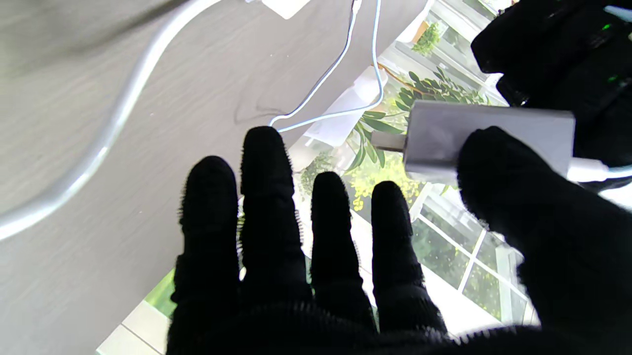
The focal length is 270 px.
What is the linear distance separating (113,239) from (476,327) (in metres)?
0.650

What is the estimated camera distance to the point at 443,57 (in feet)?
2.800

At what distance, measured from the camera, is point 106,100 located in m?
0.143

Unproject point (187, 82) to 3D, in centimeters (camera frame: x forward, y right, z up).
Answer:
(18.6, -9.4, 6.5)

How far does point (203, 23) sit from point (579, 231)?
0.197 metres

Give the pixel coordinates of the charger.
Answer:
(523, 125)

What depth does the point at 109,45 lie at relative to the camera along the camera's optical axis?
12.6 centimetres

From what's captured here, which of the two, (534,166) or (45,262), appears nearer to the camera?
(534,166)

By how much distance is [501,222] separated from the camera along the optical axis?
66 mm

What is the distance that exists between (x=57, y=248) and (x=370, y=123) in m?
0.580

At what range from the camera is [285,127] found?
442mm

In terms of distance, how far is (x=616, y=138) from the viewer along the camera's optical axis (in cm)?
10.3

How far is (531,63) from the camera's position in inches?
4.40

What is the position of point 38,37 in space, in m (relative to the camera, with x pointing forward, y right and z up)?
(0.101, -0.109, 0.053)

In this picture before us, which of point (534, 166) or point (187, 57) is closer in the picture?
point (534, 166)

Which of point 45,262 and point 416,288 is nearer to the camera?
point 416,288

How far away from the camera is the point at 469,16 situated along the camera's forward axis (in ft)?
3.177

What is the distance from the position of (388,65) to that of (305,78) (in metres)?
0.460
